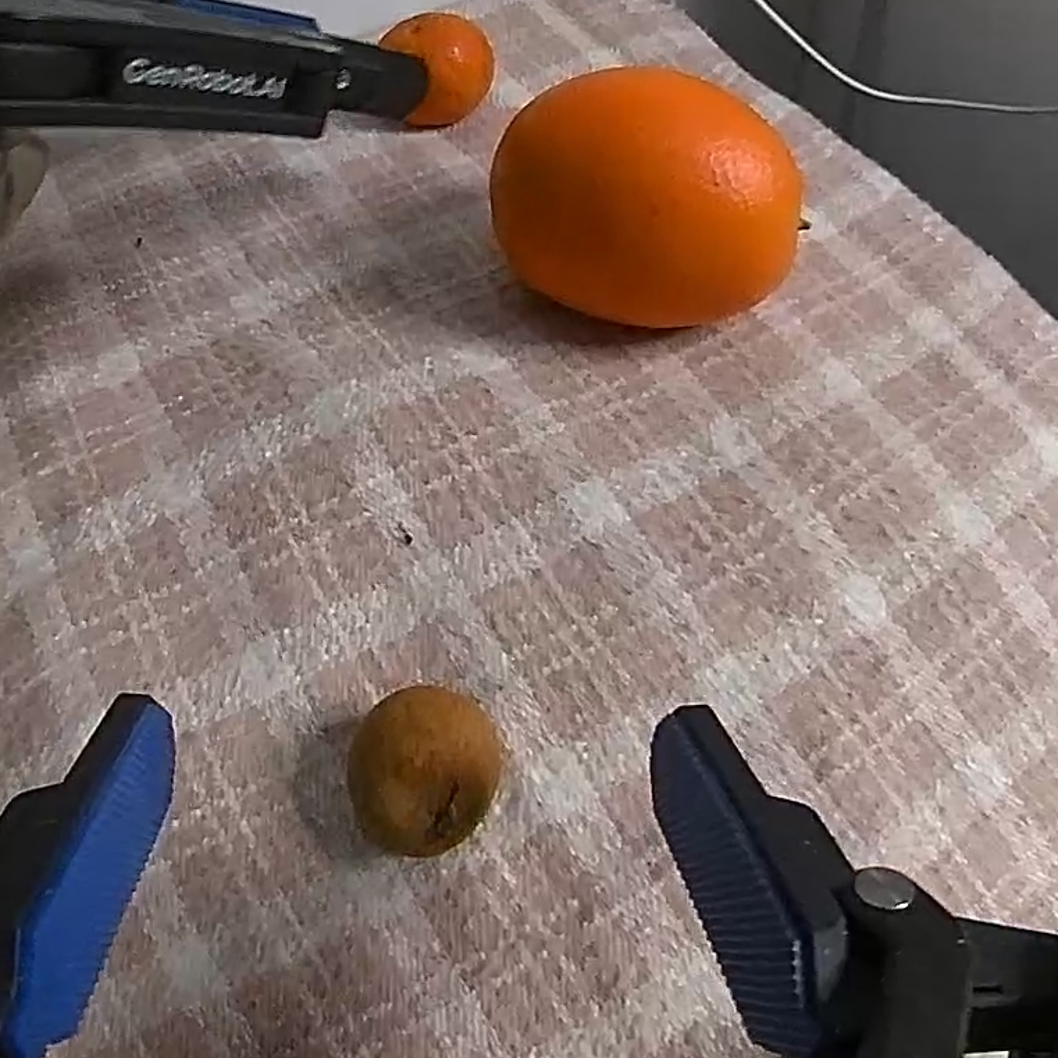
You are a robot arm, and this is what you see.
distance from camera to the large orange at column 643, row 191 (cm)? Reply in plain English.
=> From the lens, the large orange at column 643, row 191 is about 17.0 cm away.
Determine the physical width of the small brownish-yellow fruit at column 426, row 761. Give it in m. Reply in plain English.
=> From the image, the width of the small brownish-yellow fruit at column 426, row 761 is estimated at 0.026 m.
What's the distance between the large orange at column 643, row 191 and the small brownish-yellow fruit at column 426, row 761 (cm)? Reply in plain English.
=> The large orange at column 643, row 191 and the small brownish-yellow fruit at column 426, row 761 sit about 12.3 cm from each other.
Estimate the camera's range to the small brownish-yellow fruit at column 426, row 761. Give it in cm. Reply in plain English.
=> Relative to the camera, the small brownish-yellow fruit at column 426, row 761 sits at a depth of 13.7 cm.
